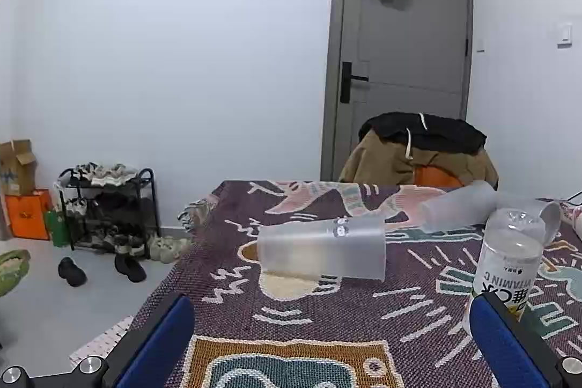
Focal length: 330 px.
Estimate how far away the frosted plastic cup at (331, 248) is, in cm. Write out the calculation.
True size ~ 15.3 cm
Endpoints: (257, 248), (385, 248)
Size in the image = 385 - 257 = 128 px
Depth = focal length * true size / size in the image = 330 * 15.3 / 128 = 39.4 cm
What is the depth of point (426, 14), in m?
1.720
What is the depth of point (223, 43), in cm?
163.9
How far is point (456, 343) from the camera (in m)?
0.294
